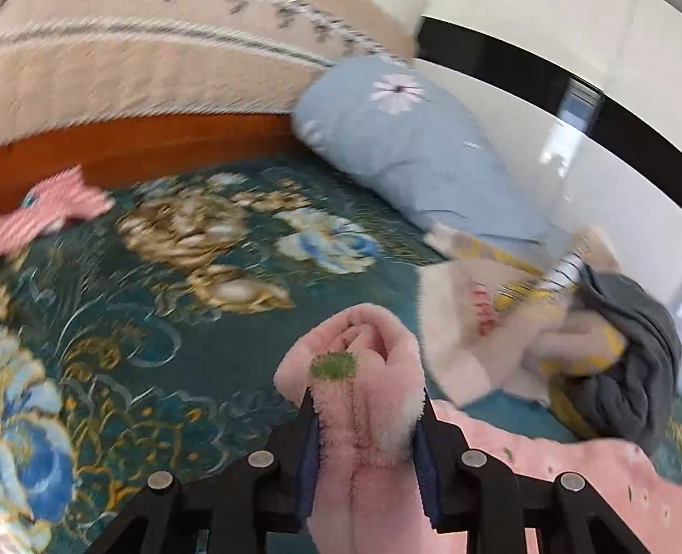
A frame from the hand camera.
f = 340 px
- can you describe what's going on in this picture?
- a black gripper is pinching a fuzzy pink piece of fabric above a dark teal floral bed cover. behind it there's a puffy light blue bundle with flowers on it and a crumpled pile of cloth in cream, yellow and grey. a small pink striped item lies off to the left.
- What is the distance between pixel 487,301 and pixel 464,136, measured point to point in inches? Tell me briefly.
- Around 21.1 inches, point to point.
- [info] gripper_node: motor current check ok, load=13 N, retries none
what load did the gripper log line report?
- the log reported a load of 13 N.
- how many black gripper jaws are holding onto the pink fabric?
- there are two gripper jaws on the pink fabric.
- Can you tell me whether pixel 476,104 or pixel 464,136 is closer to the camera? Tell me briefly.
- Pixel 464,136.
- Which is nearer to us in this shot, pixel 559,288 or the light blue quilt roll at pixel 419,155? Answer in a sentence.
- It's pixel 559,288.
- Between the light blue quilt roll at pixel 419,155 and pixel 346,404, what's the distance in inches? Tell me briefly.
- Somewhere around 27.7 inches.
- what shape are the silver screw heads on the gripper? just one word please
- round
